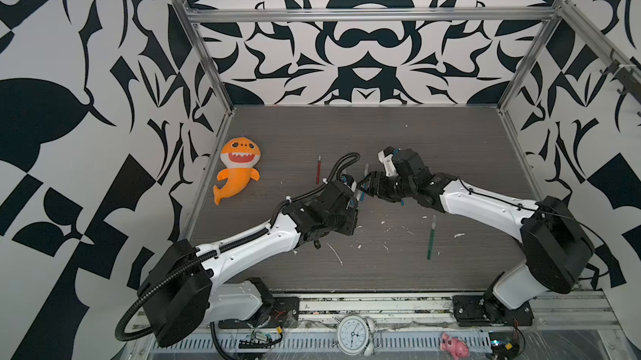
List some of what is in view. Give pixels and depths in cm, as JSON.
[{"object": "red knife", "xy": [317, 175], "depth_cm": 101.2}, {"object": "orange shark plush toy", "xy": [239, 156], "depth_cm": 96.6}, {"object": "black corrugated cable", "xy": [267, 228], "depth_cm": 52.0}, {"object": "green knife", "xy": [432, 231], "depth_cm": 89.4}]
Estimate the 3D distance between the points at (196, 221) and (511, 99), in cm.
127.2
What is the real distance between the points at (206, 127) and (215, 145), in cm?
8.6
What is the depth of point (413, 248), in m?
0.862
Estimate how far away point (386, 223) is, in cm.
90.9
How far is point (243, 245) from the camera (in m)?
0.481
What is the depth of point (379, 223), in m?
0.910
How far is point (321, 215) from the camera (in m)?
0.631
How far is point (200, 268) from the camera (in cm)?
43.5
